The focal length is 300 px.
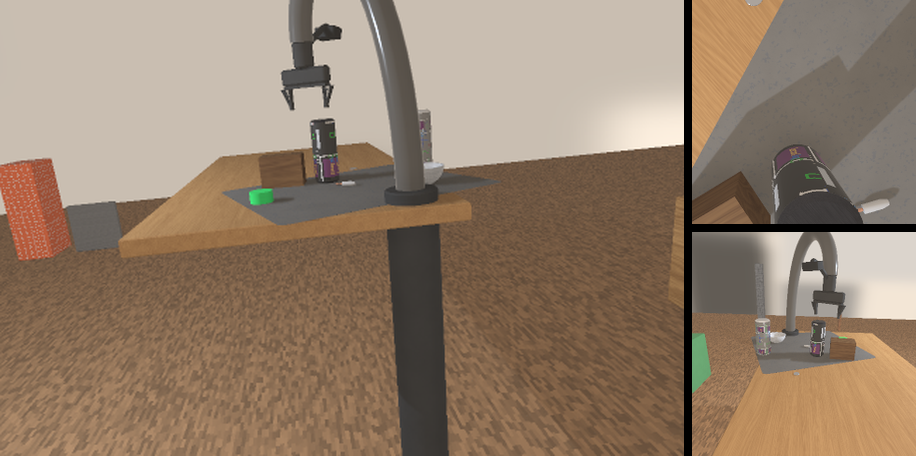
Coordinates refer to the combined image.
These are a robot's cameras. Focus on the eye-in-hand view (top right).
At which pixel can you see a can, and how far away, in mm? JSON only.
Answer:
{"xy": [813, 213], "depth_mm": 176}

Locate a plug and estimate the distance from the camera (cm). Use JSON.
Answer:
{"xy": [874, 205], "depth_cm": 31.5}

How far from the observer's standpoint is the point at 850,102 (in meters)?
0.309

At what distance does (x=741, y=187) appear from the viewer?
271 millimetres

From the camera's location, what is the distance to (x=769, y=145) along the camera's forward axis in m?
0.304

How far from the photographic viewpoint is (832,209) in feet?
0.581

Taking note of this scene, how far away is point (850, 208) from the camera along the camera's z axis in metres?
0.180
